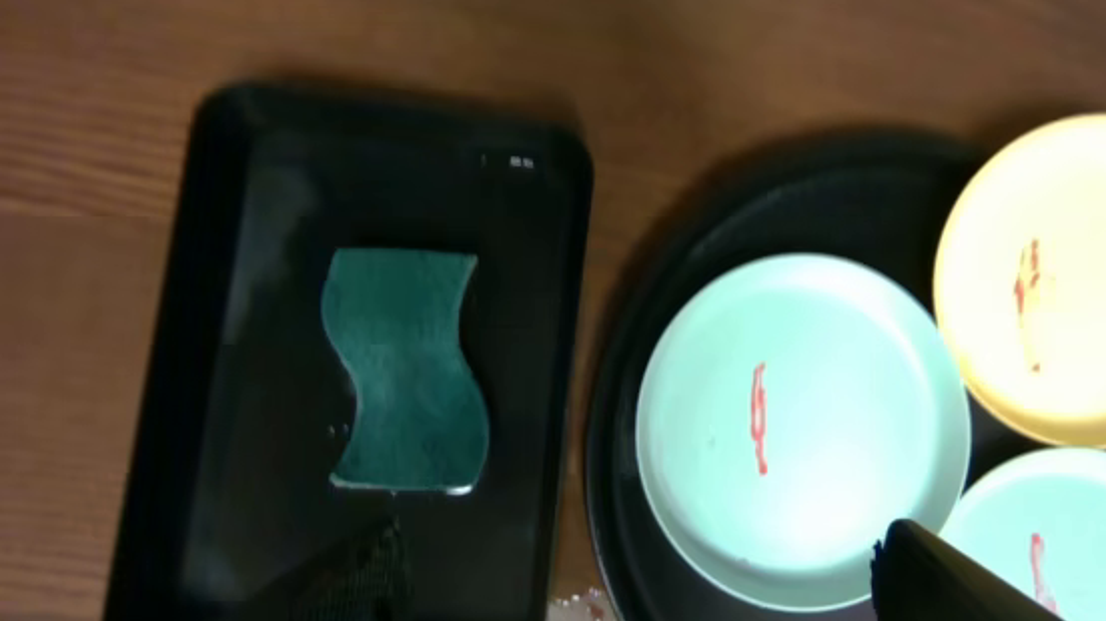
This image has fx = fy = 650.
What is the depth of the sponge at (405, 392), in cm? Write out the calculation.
Actual size ~ 11.5 cm
Opposite edges: (397, 250), (412, 490)
Apparent size = sqrt((412 - 397)**2 + (490 - 250)**2) = 240 px
Depth = focal length * actual size / apparent size = 650 * 11.5 / 240 = 31.1 cm
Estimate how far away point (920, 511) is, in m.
0.359
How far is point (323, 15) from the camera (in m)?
0.353
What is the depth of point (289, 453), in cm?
32.7
